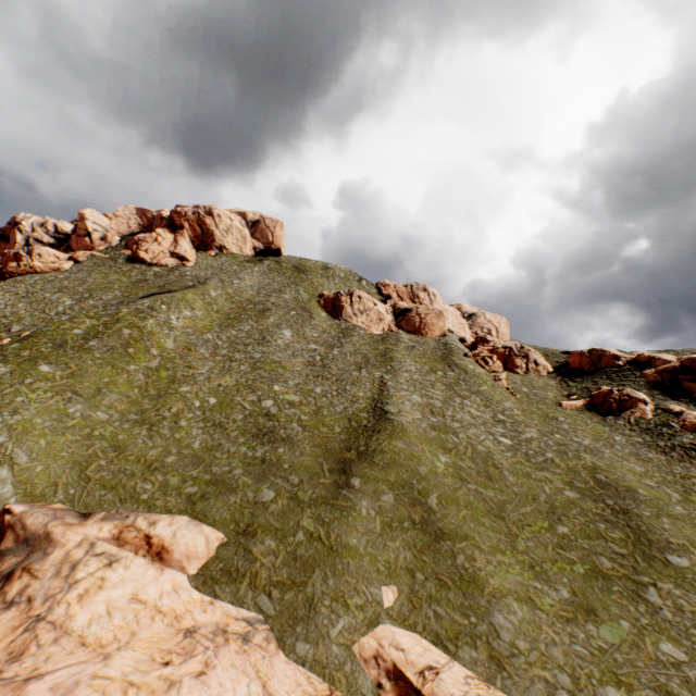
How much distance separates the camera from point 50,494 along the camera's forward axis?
22500mm

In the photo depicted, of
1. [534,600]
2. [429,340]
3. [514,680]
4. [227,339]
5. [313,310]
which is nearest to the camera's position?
[514,680]

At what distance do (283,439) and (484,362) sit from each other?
33.9m

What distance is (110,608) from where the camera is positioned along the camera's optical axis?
15.1m

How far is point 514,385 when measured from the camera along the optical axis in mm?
50000

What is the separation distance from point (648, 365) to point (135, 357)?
219 ft

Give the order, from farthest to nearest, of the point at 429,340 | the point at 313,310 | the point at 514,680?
the point at 313,310
the point at 429,340
the point at 514,680

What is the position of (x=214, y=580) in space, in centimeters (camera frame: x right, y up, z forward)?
(-721, -1256, 1883)

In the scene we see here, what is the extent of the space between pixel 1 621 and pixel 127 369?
25.7 m

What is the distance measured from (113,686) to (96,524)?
11.6 meters

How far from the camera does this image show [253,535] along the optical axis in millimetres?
21688

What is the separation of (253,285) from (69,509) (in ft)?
176

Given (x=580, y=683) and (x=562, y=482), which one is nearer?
(x=580, y=683)

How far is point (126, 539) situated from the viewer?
61.9 ft

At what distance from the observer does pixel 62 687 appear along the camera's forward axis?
32.4 feet

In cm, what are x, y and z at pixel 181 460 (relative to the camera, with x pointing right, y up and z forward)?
(-1345, -907, 2803)

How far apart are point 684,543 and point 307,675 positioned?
83.5 ft

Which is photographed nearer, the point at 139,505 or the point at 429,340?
the point at 139,505

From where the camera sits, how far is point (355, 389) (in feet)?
135

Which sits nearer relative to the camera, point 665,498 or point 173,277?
point 665,498

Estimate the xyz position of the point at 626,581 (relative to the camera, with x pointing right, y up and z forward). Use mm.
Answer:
(16432, -13741, 20500)

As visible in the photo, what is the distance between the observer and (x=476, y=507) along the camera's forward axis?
25594mm

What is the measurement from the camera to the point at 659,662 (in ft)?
53.6
